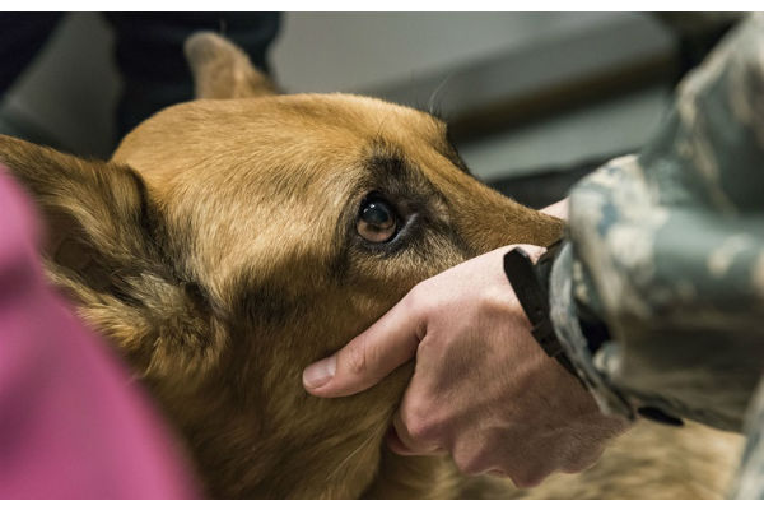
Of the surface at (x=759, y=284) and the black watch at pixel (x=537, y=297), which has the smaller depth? The surface at (x=759, y=284).
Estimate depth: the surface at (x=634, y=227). 53 centimeters.
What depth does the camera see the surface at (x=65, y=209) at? 74 centimeters.
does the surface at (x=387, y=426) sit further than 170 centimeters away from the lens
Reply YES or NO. NO.
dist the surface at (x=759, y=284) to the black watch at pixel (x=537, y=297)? 20 centimeters.
